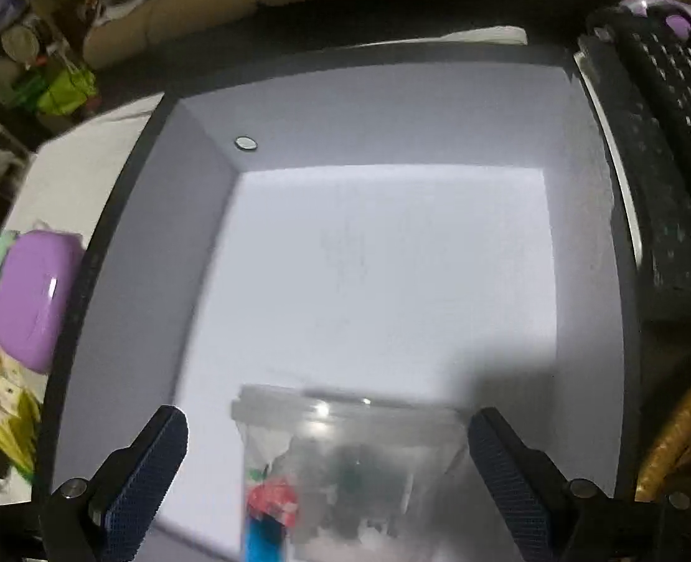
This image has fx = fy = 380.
From the lens, the spot at (x=106, y=38) is about 30.3 inches away.
From the lens, the spot at (x=266, y=51) is about 32.2 inches away.
From the lens, the spot at (x=528, y=96) is about 8.0 inches away.
From the lens, the spot at (x=277, y=371) is about 10.2 inches away.
From the lens, the spot at (x=185, y=175) is about 10.7 inches away.
